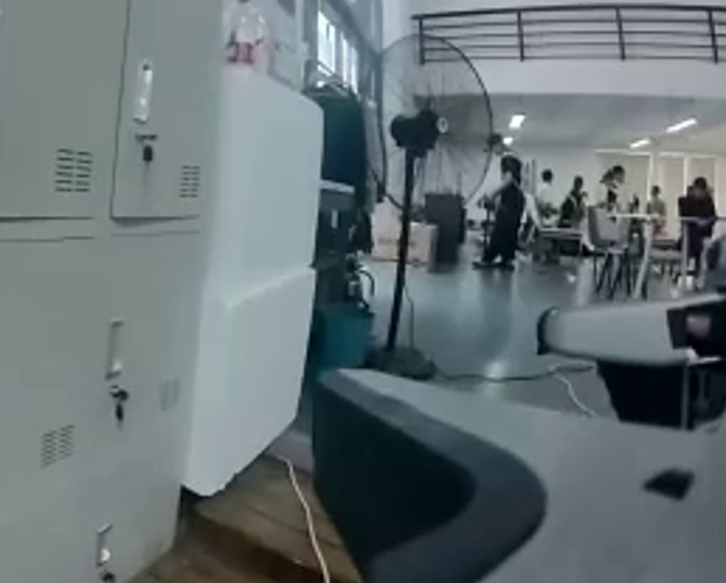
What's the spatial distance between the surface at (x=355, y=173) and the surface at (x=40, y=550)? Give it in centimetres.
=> 236.7
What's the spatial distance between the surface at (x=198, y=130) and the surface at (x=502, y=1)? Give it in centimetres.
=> 681.4
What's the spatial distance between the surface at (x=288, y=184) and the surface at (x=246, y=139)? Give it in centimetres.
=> 25.6
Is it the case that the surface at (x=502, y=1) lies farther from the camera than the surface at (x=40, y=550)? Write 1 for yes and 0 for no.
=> 1
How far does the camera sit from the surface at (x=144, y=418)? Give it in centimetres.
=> 77.7
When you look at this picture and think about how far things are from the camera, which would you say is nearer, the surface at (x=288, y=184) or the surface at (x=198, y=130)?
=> surface at (x=198, y=130)
